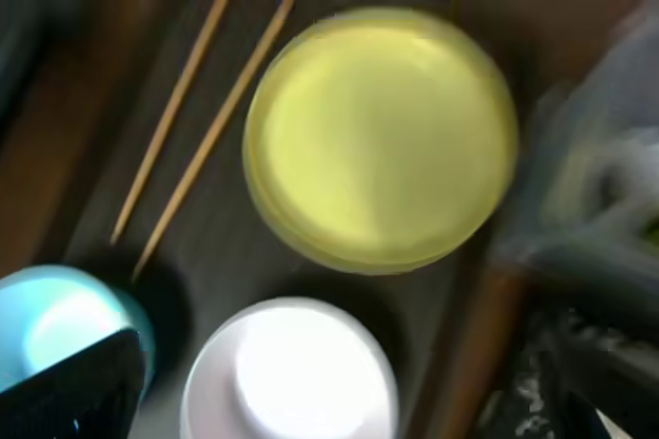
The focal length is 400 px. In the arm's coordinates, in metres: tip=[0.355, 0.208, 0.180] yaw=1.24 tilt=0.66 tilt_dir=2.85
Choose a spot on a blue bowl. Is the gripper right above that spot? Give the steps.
Blue bowl: pixel (48, 311)
Going straight down, the gripper lands at: (338, 331)
Gap right in the image ≈ -0.201 m
Gap up in the image ≈ 0.009 m
Image right, in the arm's axes = (cos(yaw), sin(yaw)) = (cos(1.24), sin(1.24)) = (0.325, 0.946)
Image up, in the arm's axes = (-sin(yaw), cos(yaw)) = (-0.946, 0.325)
Move = gap right × image right + gap up × image up = -0.201 × (0.325, 0.946) + 0.009 × (-0.946, 0.325) = (-0.074, -0.187) m
New position = tip + move = (0.355, 0.208) + (-0.074, -0.187) = (0.281, 0.021) m
Distance to move = √((-0.074)² + (-0.187)²) = 0.201 m
Lined up (within 0.02 m)? 0.201 ≥ 0.02, so no
